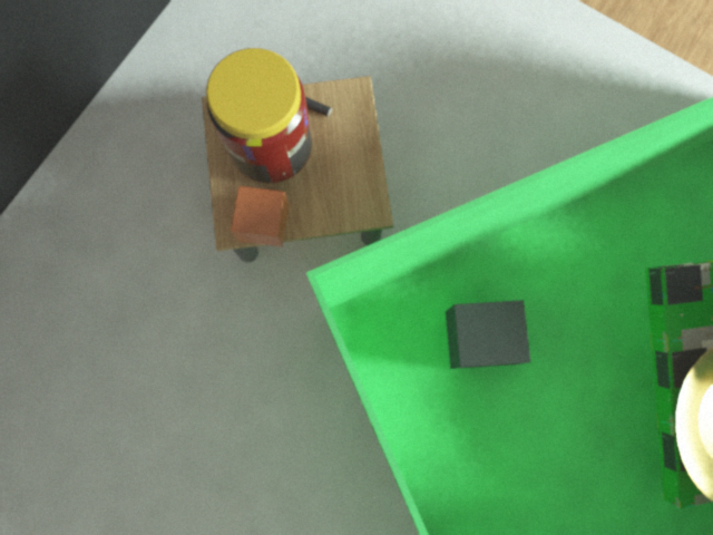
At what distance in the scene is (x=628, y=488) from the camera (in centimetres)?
67.1

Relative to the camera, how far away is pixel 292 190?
2.072ft

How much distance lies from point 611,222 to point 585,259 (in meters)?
0.056

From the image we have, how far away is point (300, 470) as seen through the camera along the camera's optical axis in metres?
0.674

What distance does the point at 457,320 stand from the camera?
2.101 feet

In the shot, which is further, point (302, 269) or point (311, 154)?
point (302, 269)

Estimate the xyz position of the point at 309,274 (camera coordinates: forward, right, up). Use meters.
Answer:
(0.493, -0.038, -0.006)

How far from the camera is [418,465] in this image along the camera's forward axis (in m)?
0.674

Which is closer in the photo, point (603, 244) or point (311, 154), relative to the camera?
point (311, 154)

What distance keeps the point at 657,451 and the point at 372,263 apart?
1.306 ft

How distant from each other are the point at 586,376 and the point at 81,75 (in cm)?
67.0

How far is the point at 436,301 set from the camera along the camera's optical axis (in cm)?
70.9

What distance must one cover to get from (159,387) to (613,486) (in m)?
0.509

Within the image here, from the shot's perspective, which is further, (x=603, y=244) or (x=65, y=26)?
(x=603, y=244)

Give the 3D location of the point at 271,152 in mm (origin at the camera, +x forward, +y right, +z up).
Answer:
(548, -76, 102)

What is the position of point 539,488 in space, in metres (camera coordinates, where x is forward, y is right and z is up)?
(0.670, 0.199, -0.240)

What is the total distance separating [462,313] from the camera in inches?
25.27

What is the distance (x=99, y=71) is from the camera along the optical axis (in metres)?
0.738

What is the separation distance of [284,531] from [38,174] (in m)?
0.502

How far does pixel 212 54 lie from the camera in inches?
30.28

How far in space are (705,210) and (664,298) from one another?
0.678ft
